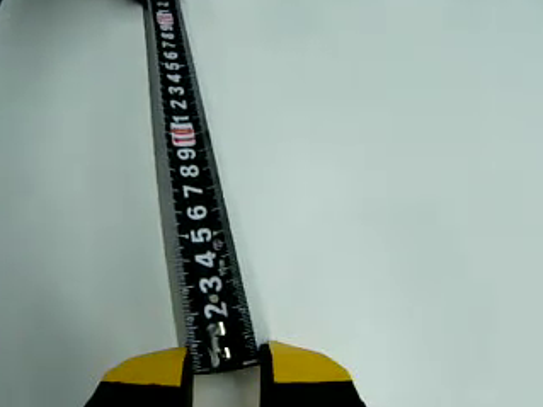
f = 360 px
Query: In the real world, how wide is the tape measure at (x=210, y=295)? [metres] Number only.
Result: 0.026
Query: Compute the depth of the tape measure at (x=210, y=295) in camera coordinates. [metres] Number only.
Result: 0.129
